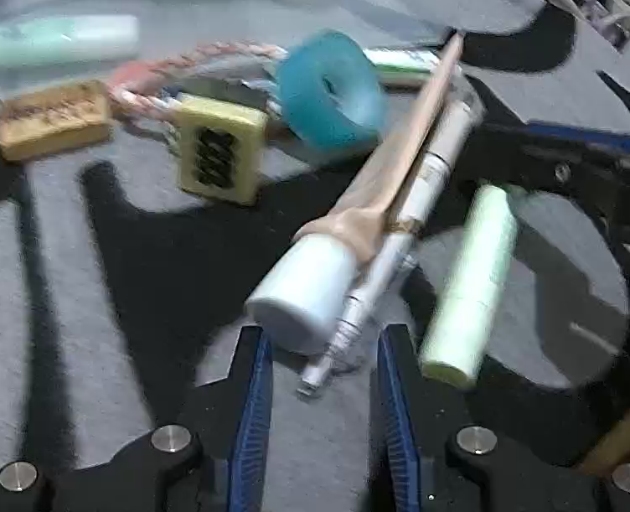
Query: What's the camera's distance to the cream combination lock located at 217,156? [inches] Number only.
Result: 5.7
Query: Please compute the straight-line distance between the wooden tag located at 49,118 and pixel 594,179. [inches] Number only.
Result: 6.6
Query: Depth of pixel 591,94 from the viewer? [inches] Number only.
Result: 9.9
